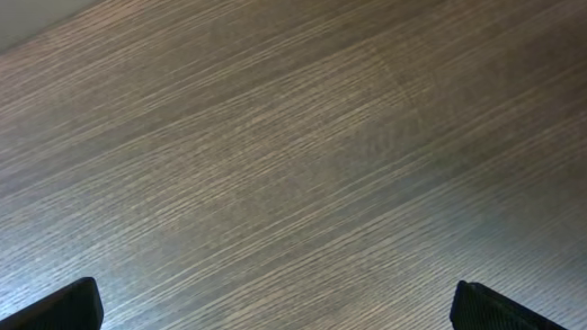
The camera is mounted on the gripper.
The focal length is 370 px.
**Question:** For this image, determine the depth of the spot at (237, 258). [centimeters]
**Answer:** Roughly 24.3 centimeters from the viewpoint.

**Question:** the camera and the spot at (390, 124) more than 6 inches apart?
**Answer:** yes

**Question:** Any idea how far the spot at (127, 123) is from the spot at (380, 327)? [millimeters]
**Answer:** approx 222 millimeters

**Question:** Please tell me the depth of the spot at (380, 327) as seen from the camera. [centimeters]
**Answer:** I'd estimate 23.4 centimeters.

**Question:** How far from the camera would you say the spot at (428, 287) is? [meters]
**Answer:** Looks like 0.239 meters.

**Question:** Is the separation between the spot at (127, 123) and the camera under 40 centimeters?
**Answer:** yes

